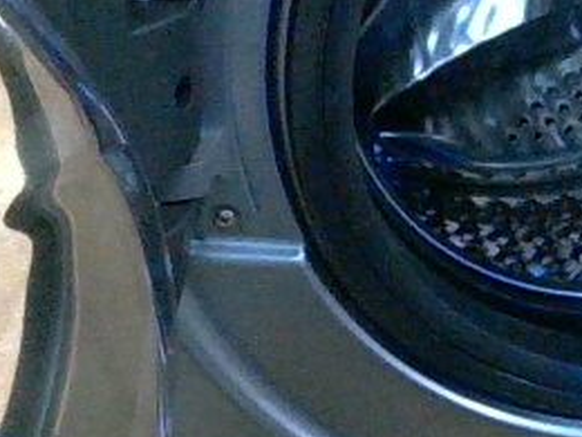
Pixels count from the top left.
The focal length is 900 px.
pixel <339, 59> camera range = 38.1 centimeters
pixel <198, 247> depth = 41.8 centimeters
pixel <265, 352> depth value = 45.2 centimeters
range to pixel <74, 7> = 26.8 centimeters
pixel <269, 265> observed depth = 42.5 centimeters
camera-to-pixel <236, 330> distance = 44.5 centimeters
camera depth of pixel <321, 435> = 47.6 centimeters
